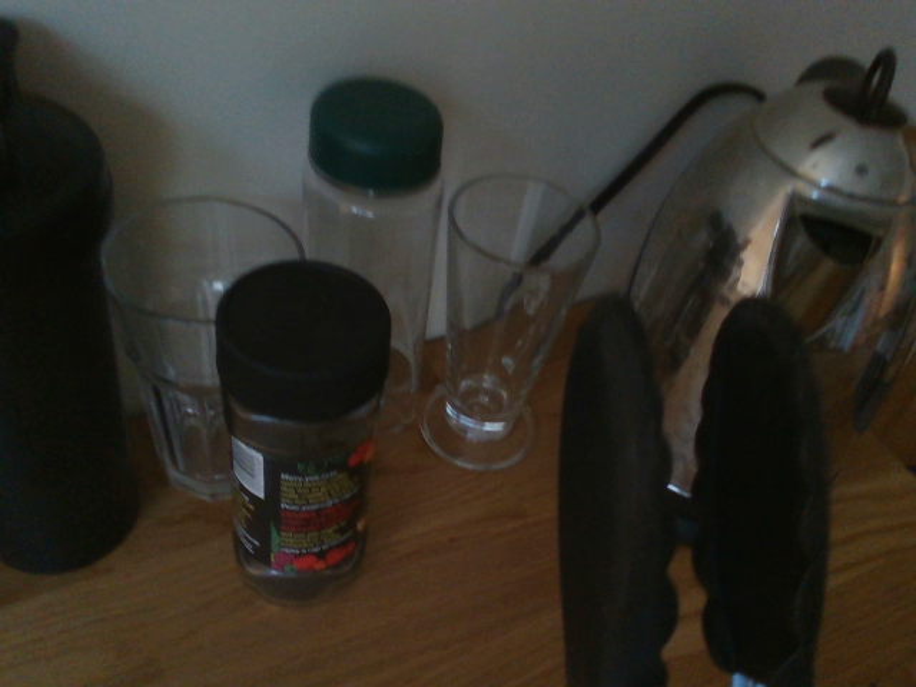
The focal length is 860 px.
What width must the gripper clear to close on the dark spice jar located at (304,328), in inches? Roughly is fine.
About 2 inches
